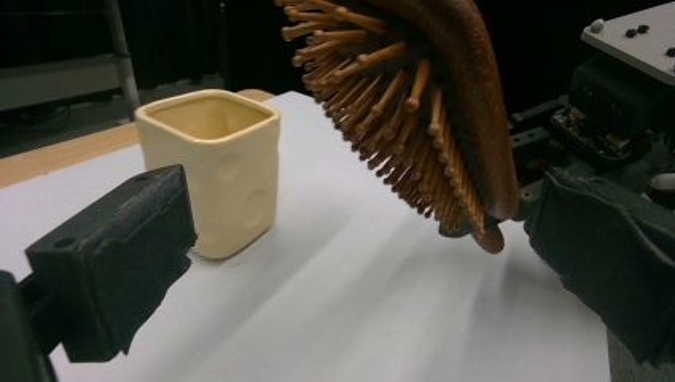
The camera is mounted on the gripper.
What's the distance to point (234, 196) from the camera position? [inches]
About 9.9 inches.
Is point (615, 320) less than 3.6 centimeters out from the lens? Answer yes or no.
no
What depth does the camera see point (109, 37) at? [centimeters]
Roughly 179.8 centimeters.
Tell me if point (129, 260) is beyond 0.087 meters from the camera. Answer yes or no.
no
